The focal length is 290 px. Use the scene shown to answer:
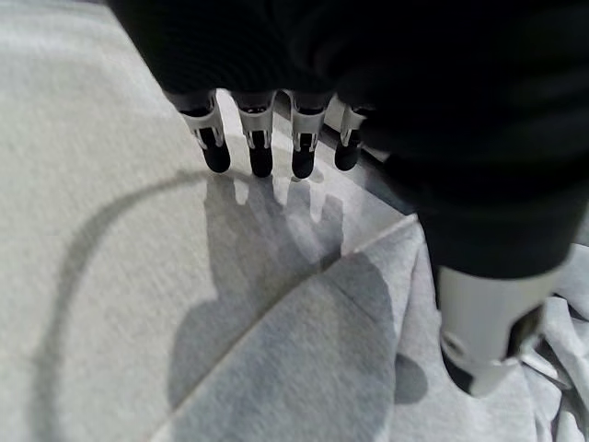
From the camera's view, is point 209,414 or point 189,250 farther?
point 189,250

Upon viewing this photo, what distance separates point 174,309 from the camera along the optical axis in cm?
11.2

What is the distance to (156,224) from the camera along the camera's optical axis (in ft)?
0.41

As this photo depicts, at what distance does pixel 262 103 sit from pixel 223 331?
10.1cm

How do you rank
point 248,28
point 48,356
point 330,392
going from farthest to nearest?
point 330,392 → point 48,356 → point 248,28

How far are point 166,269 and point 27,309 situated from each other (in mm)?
43

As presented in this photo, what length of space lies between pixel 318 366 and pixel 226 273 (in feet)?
0.18

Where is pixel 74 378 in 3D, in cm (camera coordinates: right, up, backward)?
(-7.1, -4.4, -9.0)

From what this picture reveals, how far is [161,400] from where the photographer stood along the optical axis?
0.10 m

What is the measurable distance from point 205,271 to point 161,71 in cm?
7.7

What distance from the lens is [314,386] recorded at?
0.12 metres

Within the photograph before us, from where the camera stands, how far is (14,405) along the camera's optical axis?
81 millimetres

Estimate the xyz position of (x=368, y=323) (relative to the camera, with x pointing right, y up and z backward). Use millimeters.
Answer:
(33, -42, -142)

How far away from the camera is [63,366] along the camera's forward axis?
0.09 meters

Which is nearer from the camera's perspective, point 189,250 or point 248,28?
point 248,28

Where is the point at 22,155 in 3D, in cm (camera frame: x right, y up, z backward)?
(-11.0, 3.3, -11.3)

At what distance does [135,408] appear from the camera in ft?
0.30

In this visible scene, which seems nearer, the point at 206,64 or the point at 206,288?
the point at 206,64

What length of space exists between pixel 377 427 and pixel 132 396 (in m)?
0.09

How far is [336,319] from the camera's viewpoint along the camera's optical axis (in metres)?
0.14

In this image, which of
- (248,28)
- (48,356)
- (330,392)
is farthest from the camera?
(330,392)

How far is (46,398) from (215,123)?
0.11 metres

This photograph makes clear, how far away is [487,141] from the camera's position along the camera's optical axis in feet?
0.16
